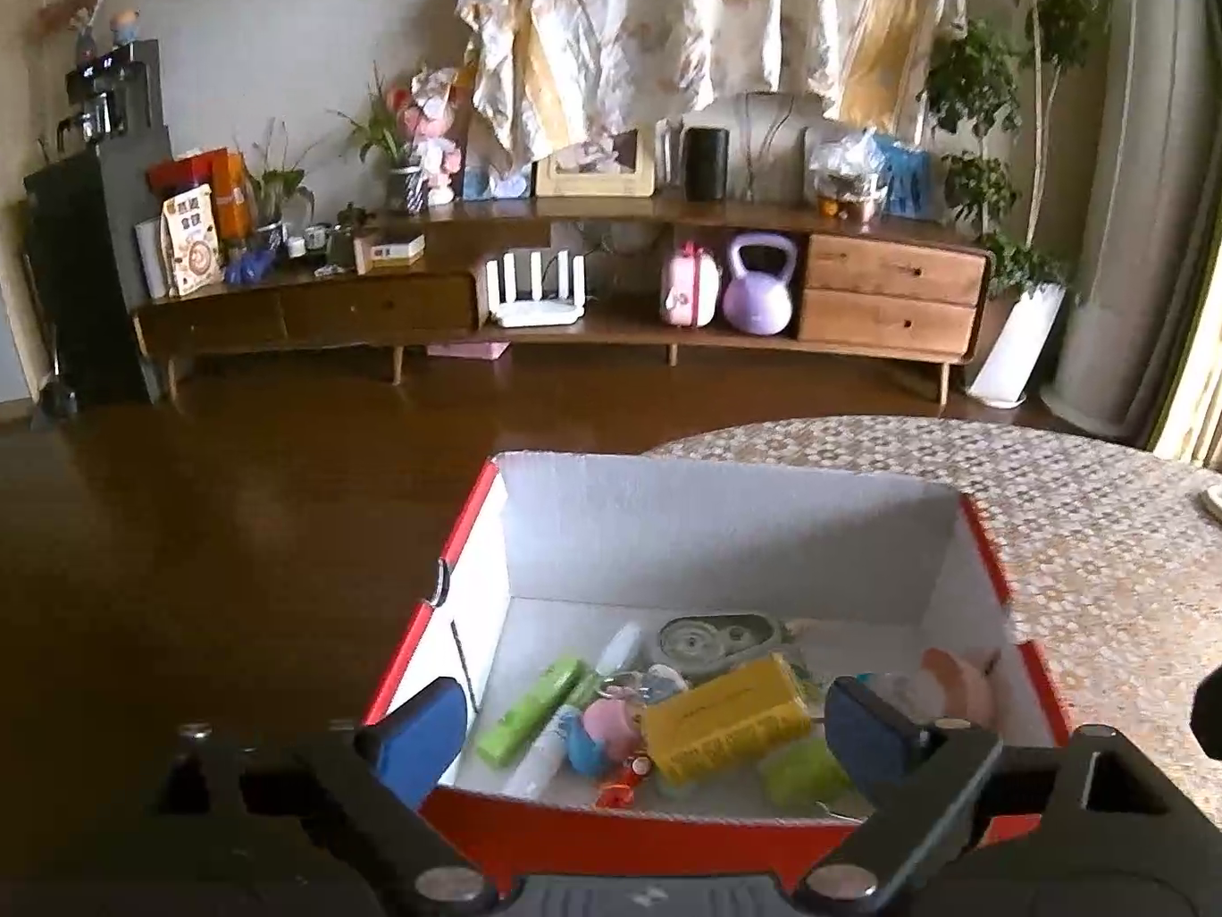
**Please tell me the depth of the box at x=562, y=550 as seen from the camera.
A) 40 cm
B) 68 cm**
A)

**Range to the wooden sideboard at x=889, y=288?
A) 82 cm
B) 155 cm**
B)

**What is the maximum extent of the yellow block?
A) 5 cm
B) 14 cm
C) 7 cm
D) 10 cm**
C)

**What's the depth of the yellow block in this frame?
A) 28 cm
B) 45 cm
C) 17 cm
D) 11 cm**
A)

